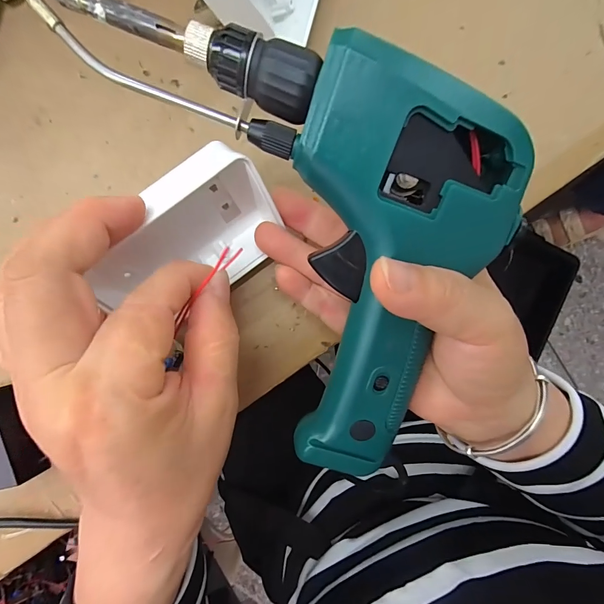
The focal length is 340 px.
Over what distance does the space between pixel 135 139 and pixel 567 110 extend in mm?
253

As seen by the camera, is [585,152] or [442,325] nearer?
[442,325]

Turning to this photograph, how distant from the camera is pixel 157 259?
0.562 ft

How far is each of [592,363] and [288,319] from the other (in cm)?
129.2

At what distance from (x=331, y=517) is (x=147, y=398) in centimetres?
26.6

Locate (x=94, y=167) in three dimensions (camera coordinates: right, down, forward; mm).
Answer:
(-113, -72, 187)

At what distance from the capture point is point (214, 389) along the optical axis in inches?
4.96

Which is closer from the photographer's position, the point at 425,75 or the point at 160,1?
the point at 425,75

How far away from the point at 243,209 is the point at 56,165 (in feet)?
0.34

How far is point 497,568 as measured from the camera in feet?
0.58

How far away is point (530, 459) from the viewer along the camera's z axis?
0.18 m

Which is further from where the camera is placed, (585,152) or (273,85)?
(585,152)

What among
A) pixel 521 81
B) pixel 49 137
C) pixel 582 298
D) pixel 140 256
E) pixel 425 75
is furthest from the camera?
pixel 582 298

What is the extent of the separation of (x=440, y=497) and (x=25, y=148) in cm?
37.6

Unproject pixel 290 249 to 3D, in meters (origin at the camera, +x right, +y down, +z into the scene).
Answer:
(-0.006, -0.025, 0.173)

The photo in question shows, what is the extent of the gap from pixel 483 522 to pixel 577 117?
0.26 meters

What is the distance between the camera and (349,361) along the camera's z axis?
0.502 ft

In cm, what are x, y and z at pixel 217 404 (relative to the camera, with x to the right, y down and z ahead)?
(-3.2, 4.0, 12.6)

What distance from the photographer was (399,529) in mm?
251

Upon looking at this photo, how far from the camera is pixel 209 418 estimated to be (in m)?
0.12

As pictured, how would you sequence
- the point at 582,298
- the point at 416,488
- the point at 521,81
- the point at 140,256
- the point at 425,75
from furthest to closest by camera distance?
the point at 582,298
the point at 416,488
the point at 521,81
the point at 140,256
the point at 425,75

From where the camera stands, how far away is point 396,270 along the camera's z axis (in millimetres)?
116

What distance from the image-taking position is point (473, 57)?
206 mm
